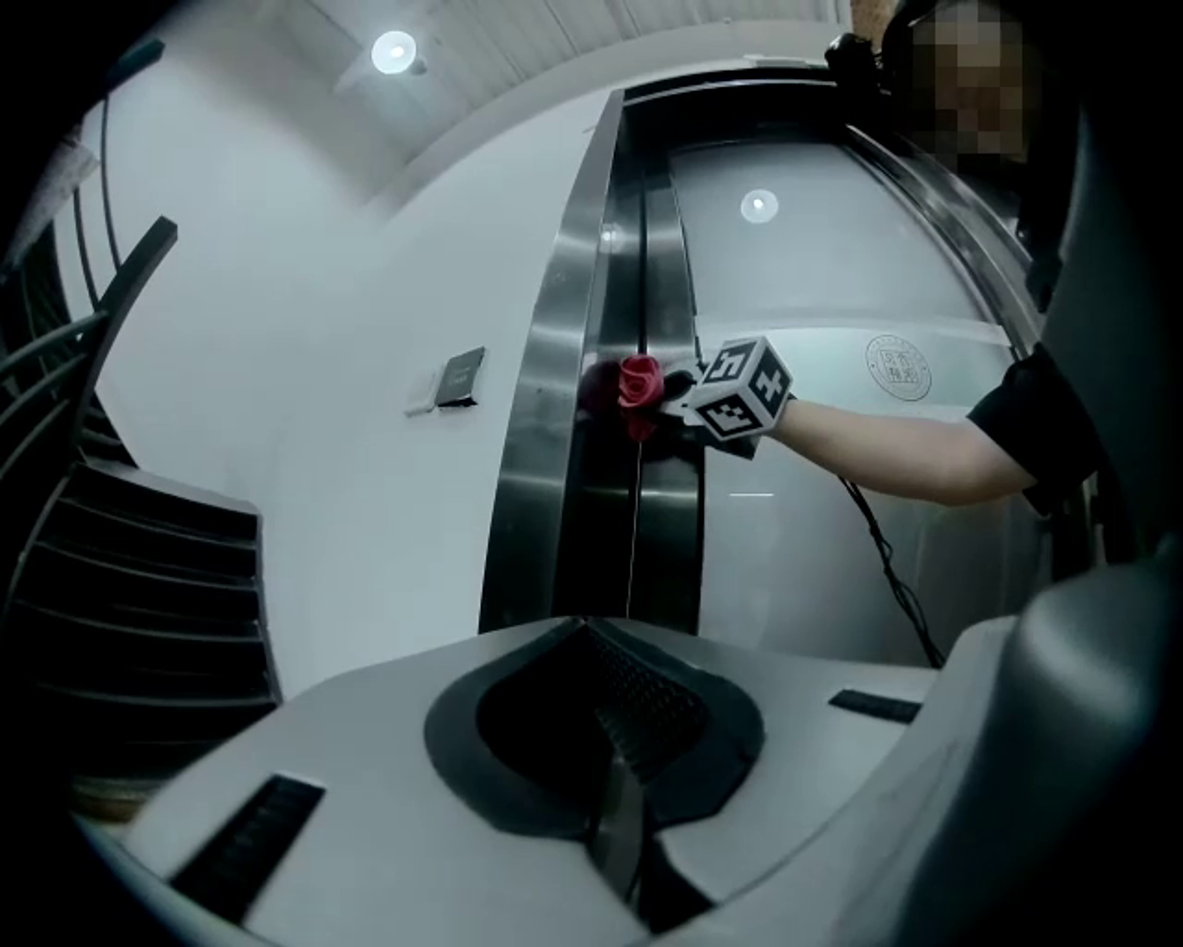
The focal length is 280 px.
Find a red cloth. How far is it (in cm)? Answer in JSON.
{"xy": [642, 383], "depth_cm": 34.6}
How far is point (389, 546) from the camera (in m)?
0.401
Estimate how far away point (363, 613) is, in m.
0.394
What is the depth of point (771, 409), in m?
0.231
